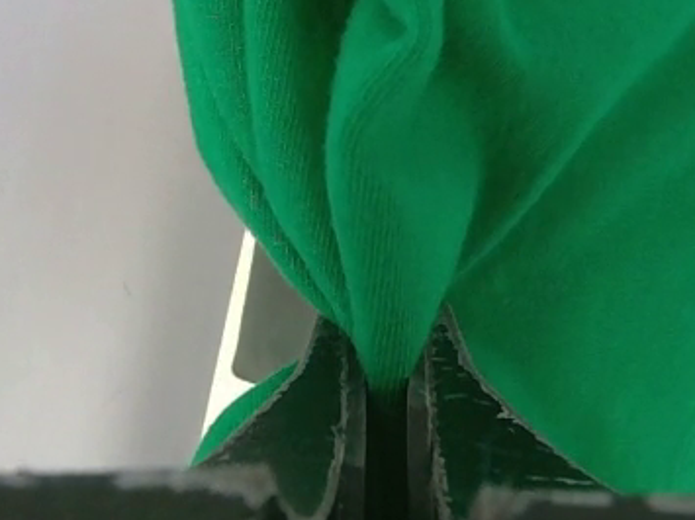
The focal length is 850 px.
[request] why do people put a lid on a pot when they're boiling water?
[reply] the lid traps heat so the water boils faster.
[request] In terms of depth, which comes first from the camera: the bright green t-shirt at (619, 133) or the spot at pixel (116, 14)?
[reply] The bright green t-shirt at (619, 133).
[request] From the camera's point of view, how much farther is the spot at pixel (568, 124) than the spot at pixel (349, 411)? Use cm.
[reply] 5.6 cm.
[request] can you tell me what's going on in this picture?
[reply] a gripper with dark, worn jaws is pinching a bunched-up piece of green fabric over a pale grey surface, with a white-edged grey object partly hidden behind it.
[request] From the camera's point of view, is the spot at pixel (643, 470) or the spot at pixel (49, 311) farther away?
[reply] The spot at pixel (49, 311).
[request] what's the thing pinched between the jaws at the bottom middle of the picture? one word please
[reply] cloth
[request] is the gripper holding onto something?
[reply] yes, it is
[request] Pick the farther one: the spot at pixel (684, 63) or the spot at pixel (206, 192).
[reply] The spot at pixel (206, 192).
